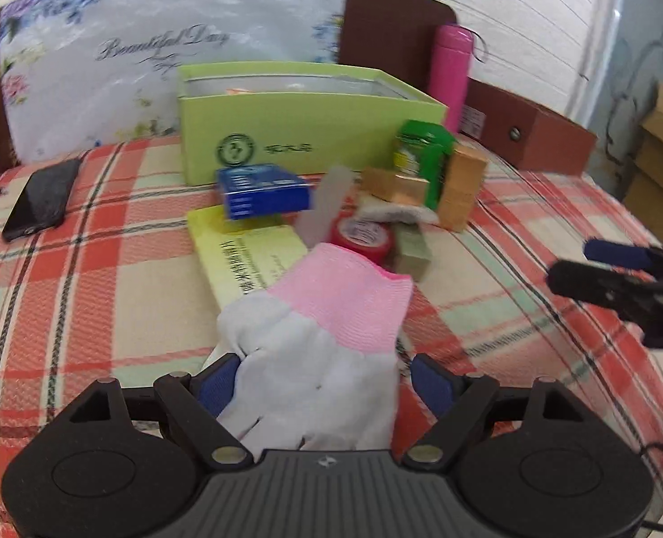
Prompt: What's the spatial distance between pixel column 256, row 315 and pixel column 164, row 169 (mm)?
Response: approximately 237 millimetres

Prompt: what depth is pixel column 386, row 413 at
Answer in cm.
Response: approximately 12.9 centimetres

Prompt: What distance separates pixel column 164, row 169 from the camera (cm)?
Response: approximately 29.8 centimetres

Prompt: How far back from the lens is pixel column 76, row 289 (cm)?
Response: approximately 17.7 centimetres

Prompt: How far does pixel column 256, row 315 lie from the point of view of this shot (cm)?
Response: approximately 14.7 centimetres

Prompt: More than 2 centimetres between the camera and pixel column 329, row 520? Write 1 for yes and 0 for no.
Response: 1

